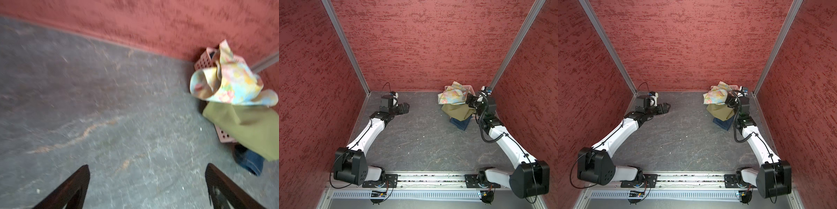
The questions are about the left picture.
Query: the point at (42, 187) or the point at (244, 182) nearer to camera
A: the point at (244, 182) B: the point at (42, 187)
Result: B
Query: the point at (254, 39) or the crumpled floral skirt at (235, 86) nearer to camera
A: the point at (254, 39) B: the crumpled floral skirt at (235, 86)
Result: B
Query: distance the crumpled floral skirt at (235, 86) and the denim skirt at (249, 160)
A: 31.5 cm B: 20.1 cm
Result: B
Query: Which one is deeper in the image, the point at (85, 27) or the denim skirt at (249, 160)?
A: the denim skirt at (249, 160) B: the point at (85, 27)
Result: B
Query: Compute the depth of the point at (191, 124) in camera coordinates.
A: 38.5 cm B: 76.2 cm
Result: A
Query: please estimate depth for the point at (218, 124)
A: 35.2 cm B: 88.3 cm C: 55.8 cm D: 139.8 cm
Result: A
Query: Say the depth of the point at (167, 113).
A: 36.9 cm B: 56.4 cm
Result: A
Query: Not the pixel distance, the real one: how far is the point at (191, 124) from the point at (218, 124)?
A: 3.5 cm B: 8.0 cm C: 12.1 cm D: 5.3 cm
Result: B
